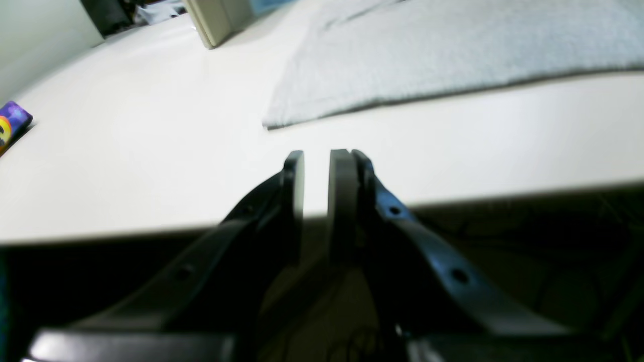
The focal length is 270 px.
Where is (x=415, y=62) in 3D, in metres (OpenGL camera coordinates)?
(0.078, 0.107, -0.241)

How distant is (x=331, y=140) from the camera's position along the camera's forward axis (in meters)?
0.198

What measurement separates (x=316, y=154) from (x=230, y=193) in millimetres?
66

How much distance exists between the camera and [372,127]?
19.3cm

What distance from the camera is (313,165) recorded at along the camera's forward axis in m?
0.183

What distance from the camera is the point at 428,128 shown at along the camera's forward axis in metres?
0.175

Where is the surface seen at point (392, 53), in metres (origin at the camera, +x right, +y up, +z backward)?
(0.063, 0.128, -0.267)

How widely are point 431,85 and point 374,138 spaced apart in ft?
0.222

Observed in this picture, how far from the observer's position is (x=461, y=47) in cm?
23.5

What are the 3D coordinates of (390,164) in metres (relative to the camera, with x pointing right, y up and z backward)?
(0.038, 0.012, -0.167)

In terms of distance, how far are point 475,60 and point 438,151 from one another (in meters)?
0.111

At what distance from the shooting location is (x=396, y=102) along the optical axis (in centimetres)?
21.4

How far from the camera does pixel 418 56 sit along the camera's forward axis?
0.248m

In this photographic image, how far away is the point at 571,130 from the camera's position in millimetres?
140

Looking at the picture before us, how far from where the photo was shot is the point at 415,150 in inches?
6.52
